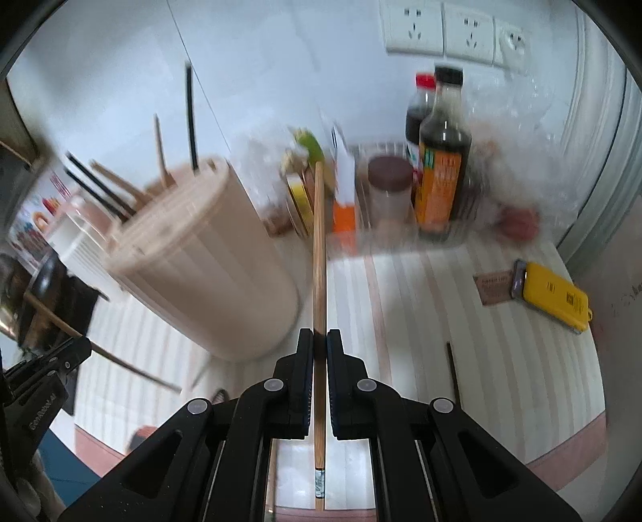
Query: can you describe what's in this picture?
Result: a black gripper holds a thin wooden stick over a striped table with a tilted beige container of sticks, sauce bottles, plastic bags and a small yellow device against a white wall.
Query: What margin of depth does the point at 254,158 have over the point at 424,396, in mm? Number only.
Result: 89
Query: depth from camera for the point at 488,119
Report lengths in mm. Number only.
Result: 229
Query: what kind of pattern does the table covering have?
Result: pale stripes
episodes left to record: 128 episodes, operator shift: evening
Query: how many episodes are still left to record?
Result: 128 episodes
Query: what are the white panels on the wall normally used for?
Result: they're power outlets for plugging in electrical devices.
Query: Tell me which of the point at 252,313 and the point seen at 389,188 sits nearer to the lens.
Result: point at 252,313
